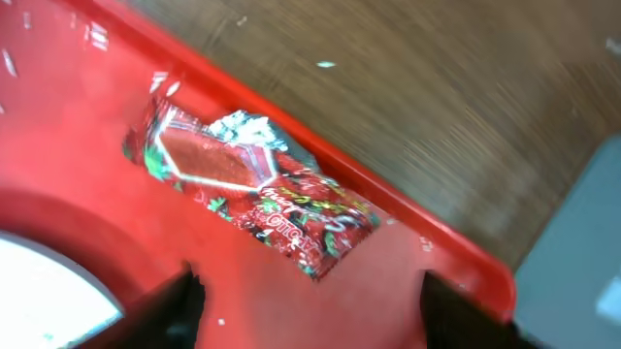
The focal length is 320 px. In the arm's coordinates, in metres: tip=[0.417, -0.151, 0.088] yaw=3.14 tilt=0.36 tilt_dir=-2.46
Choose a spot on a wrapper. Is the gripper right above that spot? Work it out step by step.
Wrapper: pixel (299, 225)
Where the gripper would land: (269, 206)
Error right in the image ≈ 0.015 m
Error up in the image ≈ -0.011 m
Image right, in the arm's axes = (cos(yaw), sin(yaw)) = (cos(3.14), sin(3.14)) = (-1.000, 0.002)
Image up, in the arm's axes = (-sin(yaw), cos(yaw)) = (-0.002, -1.000)
Move = error right * image right + error up * image up = 0.015 * (-1.000, 0.002) + (-0.011) * (-0.002, -1.000) = (-0.015, 0.011) m
Goal = tip + move = (0.417, -0.151) + (-0.015, 0.011) = (0.402, -0.140) m
Distance to move = sqrt((-0.015)^2 + 0.011^2) = 0.019 m
Lined up (within 0.02 m)? 0.019 < 0.02, so yes
